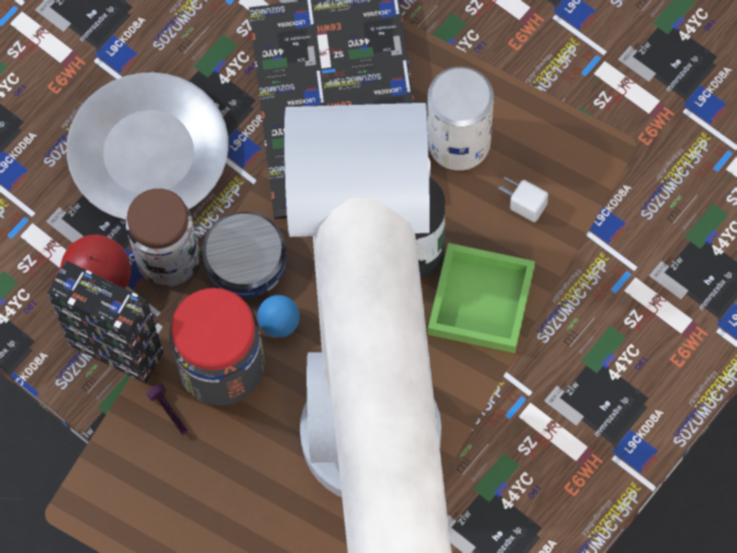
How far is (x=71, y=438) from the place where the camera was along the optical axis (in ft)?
10.520

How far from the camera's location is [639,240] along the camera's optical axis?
8.333 feet

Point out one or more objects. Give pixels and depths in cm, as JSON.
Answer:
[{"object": "jar", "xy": [216, 347], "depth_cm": 237.8}, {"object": "bolt", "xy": [158, 396], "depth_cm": 247.7}]

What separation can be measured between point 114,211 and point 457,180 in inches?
14.10

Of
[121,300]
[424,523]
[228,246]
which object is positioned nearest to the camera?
[424,523]

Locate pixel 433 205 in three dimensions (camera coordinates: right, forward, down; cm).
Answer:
(6.3, 238.5, -6.8)

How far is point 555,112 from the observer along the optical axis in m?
2.591

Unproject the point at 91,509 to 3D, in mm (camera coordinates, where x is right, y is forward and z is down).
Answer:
(-276, 2451, 232)

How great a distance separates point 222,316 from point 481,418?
0.951 ft

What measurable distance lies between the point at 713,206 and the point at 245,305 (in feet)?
1.687

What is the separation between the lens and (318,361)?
92.38 inches

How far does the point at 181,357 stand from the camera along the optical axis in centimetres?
239.2

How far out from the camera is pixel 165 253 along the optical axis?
8.007ft

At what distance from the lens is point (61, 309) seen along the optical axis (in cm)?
239.2

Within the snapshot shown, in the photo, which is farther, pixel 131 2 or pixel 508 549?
pixel 131 2

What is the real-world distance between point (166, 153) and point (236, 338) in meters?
0.288

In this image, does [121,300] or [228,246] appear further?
[228,246]

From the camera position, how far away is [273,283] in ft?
8.248
